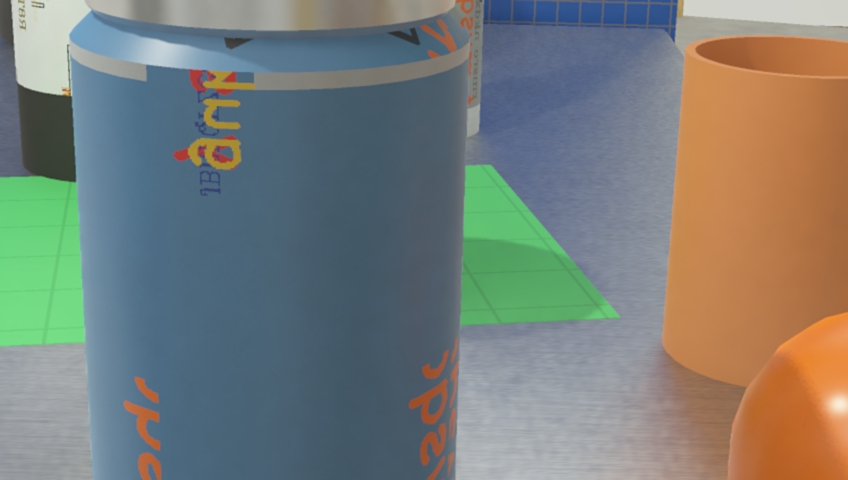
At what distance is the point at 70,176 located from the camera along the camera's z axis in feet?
2.16

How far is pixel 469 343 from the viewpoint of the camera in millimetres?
488

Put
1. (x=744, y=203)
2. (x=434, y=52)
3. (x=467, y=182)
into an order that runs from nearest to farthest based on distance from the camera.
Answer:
1. (x=434, y=52)
2. (x=744, y=203)
3. (x=467, y=182)

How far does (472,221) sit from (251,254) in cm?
35.0

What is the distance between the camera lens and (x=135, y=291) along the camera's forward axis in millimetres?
282

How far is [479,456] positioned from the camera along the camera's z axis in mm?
408

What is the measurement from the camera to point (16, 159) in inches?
27.35

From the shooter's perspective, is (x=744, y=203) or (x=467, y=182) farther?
(x=467, y=182)

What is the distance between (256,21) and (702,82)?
8.63 inches

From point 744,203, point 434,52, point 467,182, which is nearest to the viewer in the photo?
point 434,52

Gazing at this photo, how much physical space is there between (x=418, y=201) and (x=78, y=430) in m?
0.18

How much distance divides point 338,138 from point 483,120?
0.53 metres

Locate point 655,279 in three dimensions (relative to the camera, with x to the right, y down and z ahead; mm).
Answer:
(88, 15, 553)

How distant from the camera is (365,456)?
11.45 inches

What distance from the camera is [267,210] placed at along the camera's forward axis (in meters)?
0.27

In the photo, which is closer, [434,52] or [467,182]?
[434,52]

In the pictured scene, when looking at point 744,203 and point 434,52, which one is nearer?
point 434,52

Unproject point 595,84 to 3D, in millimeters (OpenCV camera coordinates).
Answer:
(105, -95, 889)

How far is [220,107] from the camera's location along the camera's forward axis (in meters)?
0.26

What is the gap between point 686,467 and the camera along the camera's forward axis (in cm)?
40.5

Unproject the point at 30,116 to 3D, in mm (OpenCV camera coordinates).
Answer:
(-179, -56, 662)

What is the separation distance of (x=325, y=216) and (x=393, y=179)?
0.01 m

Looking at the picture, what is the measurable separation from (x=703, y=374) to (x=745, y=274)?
0.126ft
